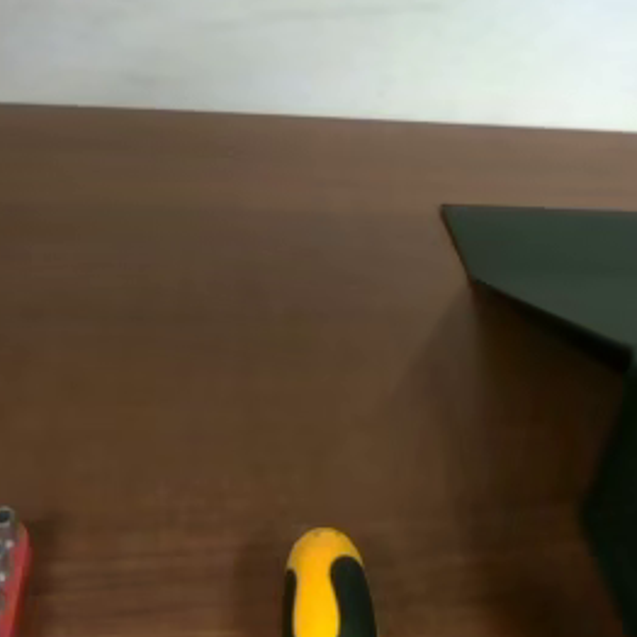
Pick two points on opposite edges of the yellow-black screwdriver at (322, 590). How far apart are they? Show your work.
True span ≈ 2.6 cm
Opposite edges: (285, 590), (368, 590)
Apparent span = 368 - 285 = 83 px
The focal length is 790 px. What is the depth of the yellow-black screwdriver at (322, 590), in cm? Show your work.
Depth = focal length * true span / apparent span = 790 * 2.6 / 83 = 24.7 cm
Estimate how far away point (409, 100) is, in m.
0.64
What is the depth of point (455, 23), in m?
0.61
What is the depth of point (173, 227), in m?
0.47
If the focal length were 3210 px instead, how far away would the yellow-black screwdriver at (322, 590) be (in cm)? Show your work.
Depth = focal length * true span / apparent span = 3210 * 2.6 / 83 = 100.6 cm
